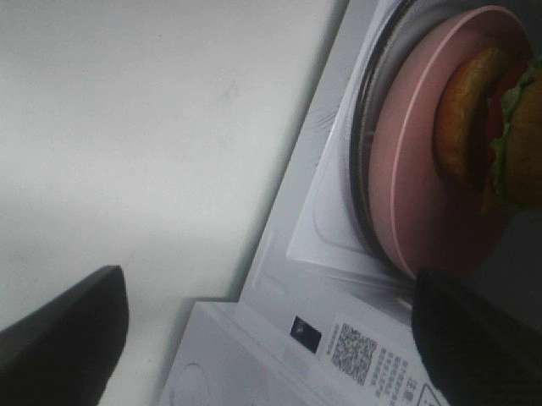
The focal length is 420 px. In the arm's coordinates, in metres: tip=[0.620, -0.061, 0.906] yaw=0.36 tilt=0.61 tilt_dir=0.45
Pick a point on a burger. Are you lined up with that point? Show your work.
Burger: pixel (488, 118)
Going straight down, the gripper lands at: (115, 175)
Gap right in the picture ≈ 0.253 m
Gap up in the picture ≈ 0.019 m
Picture right, in the arm's axes = (cos(yaw), sin(yaw)) = (cos(0.36), sin(0.36)) = (0.936, 0.352)
Picture up, in the arm's axes = (-sin(yaw), cos(yaw)) = (-0.352, 0.936)
Move = gap right × picture right + gap up × picture up = 0.253 × (0.936, 0.352) + 0.019 × (-0.352, 0.936) = (0.230, 0.107) m
New position = tip + move = (0.620, -0.061) + (0.230, 0.107) = (0.850, 0.046) m
Distance to move = √(0.230² + 0.107²) = 0.254 m
Lined up (within 0.02 m)? 0.254 ≥ 0.02, so no
